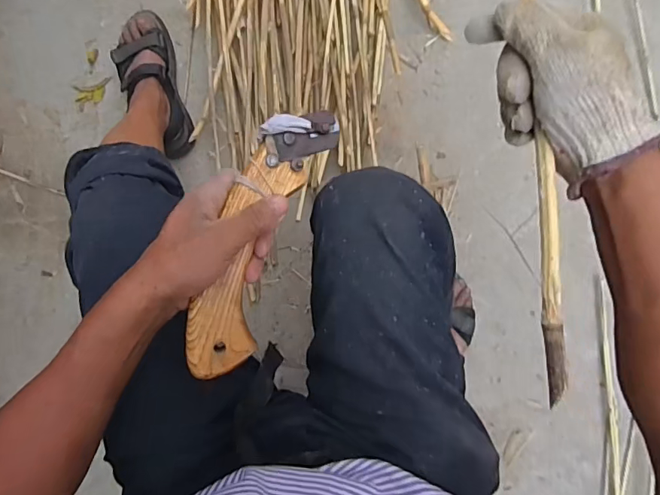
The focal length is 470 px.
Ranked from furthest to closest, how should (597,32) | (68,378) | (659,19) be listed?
(659,19), (597,32), (68,378)

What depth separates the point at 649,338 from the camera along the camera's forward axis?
1.149ft

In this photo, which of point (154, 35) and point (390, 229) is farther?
point (154, 35)

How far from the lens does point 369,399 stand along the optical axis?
475mm

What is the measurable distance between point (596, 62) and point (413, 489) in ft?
1.05

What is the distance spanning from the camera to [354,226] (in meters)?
0.48

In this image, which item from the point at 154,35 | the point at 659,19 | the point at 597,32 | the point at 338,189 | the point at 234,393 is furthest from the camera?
the point at 659,19

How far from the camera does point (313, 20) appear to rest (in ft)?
2.76

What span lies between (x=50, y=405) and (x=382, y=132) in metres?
0.73

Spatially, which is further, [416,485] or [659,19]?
[659,19]

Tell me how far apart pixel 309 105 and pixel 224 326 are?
59.3 cm

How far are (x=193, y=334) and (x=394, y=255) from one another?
8.44 inches

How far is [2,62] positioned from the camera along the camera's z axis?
2.829 ft

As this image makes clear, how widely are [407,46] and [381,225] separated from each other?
56.0 centimetres

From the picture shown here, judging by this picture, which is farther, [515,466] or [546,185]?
[515,466]

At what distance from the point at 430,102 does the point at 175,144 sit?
18.75 inches

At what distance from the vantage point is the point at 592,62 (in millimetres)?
339

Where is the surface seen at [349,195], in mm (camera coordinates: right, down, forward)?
(16, -53, 489)

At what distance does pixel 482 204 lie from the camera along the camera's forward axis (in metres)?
0.91

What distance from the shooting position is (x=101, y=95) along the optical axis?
2.825ft

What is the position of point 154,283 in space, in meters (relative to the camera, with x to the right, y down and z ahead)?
(-0.125, 0.026, 0.315)

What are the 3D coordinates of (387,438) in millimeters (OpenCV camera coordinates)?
(50, 181, 464)

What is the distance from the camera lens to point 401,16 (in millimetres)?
889
